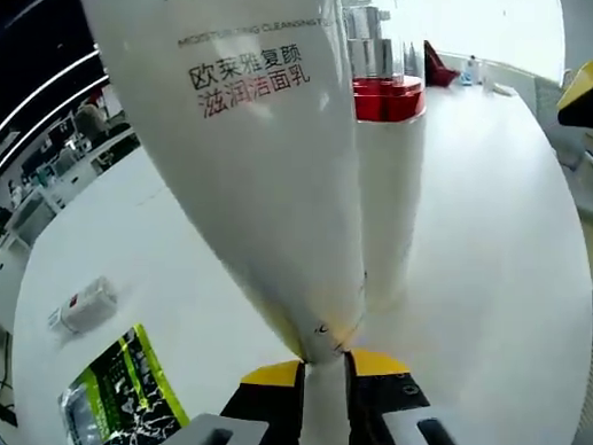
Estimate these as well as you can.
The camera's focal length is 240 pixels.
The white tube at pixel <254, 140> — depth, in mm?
44
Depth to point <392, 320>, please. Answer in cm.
13
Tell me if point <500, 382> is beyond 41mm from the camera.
yes
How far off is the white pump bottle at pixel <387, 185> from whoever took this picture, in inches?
3
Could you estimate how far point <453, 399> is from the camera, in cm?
9
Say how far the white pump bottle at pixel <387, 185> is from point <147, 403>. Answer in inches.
8
